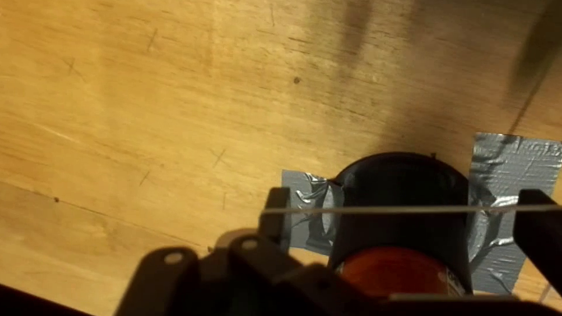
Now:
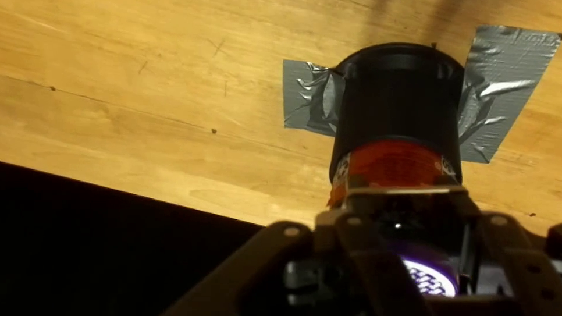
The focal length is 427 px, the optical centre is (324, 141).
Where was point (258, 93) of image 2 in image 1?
[257, 206]
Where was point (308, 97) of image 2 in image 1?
[307, 211]
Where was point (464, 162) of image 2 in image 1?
[481, 291]
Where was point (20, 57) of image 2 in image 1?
[31, 166]
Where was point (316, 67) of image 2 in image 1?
[315, 177]
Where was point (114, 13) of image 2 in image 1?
[124, 122]
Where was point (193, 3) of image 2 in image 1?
[198, 112]
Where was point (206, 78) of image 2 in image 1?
[205, 189]
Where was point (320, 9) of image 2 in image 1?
[318, 117]
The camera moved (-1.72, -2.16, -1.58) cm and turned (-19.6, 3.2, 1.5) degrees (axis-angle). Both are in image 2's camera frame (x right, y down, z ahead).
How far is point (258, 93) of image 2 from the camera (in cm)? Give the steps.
Same point in image 1: (257, 206)
Lens distortion: small
Corrected for the turn = (257, 206) rotated by (19.6, -3.2, -1.5) degrees = (231, 60)
Disparity in y = 60 − 93 = -33 px
Pixels from centre = 60 − 141 = -81 px
Depth = (focal length × move down − pixels from centre × move ahead) ÷ disparity = (427 × (-2.16) − (-81) × (-1.58)) ÷ (-33) = (-922.32 − 127.98) ÷ (-33) = -1050.3 ÷ (-33) = 31.8 cm
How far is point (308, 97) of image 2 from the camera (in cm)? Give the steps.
Same point in image 1: (307, 211)
Lens distortion: small
Corrected for the turn = (307, 211) rotated by (19.6, -3.2, -1.5) degrees = (283, 64)
Disparity in y = 64 − 97 = -33 px
Pixels from centre = 64 − 141 = -77 px
Depth = (focal length × move down − pixels from centre × move ahead) ÷ disparity = (427 × (-2.16) − (-77) × (-1.58)) ÷ (-33) = (-922.32 − 121.66) ÷ (-33) = -1043.98 ÷ (-33) = 31.6 cm
